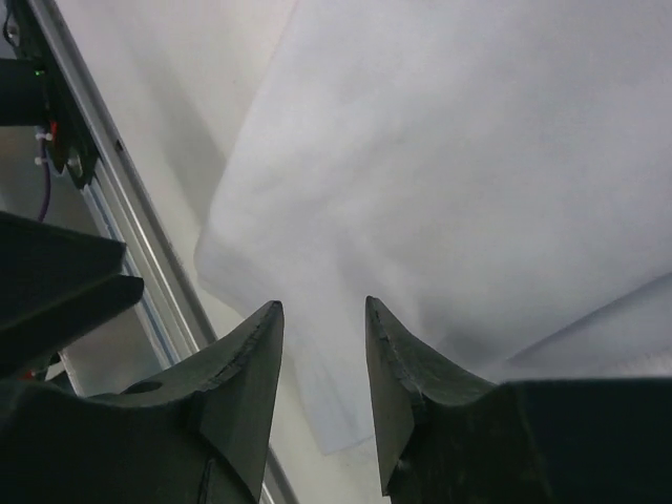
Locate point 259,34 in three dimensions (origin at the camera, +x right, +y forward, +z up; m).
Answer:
(-0.037, 0.194, 0.104)

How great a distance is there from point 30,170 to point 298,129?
522mm

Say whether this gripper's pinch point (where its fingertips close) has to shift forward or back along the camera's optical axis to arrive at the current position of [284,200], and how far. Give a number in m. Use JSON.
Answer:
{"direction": "forward", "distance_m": 0.063}

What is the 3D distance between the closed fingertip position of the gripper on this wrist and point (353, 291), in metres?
0.047

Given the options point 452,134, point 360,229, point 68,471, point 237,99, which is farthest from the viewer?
point 237,99

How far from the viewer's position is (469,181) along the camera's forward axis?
14.1 cm

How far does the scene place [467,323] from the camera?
156 millimetres

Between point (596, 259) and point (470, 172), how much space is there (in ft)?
0.154

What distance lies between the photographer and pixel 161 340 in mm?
392

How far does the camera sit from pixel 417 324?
17.4 centimetres

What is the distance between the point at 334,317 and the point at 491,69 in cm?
13.1

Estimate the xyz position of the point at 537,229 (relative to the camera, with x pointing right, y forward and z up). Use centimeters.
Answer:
(6.3, 13.0, 0.8)

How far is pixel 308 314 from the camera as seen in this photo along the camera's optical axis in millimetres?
224

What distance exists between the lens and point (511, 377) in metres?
0.149

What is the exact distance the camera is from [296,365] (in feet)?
0.804

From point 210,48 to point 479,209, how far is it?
17.2 cm

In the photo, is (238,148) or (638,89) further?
(238,148)

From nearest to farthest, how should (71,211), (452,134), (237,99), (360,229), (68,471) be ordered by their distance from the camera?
(68,471), (452,134), (360,229), (237,99), (71,211)

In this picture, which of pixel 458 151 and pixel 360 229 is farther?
pixel 360 229

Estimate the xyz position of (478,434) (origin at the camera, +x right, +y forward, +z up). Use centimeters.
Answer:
(1.3, 3.8, -1.7)

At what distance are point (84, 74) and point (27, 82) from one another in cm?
6.9

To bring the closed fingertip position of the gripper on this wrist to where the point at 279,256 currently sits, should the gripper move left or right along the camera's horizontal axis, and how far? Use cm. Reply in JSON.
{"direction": "left", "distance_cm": 2.7}

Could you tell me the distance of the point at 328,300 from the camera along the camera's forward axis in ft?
0.688

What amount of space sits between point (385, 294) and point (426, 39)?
100 mm

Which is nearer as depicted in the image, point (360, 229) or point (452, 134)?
point (452, 134)

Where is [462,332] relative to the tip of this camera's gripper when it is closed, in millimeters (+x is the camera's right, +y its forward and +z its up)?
(53, 10, -10)

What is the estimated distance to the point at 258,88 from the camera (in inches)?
8.04
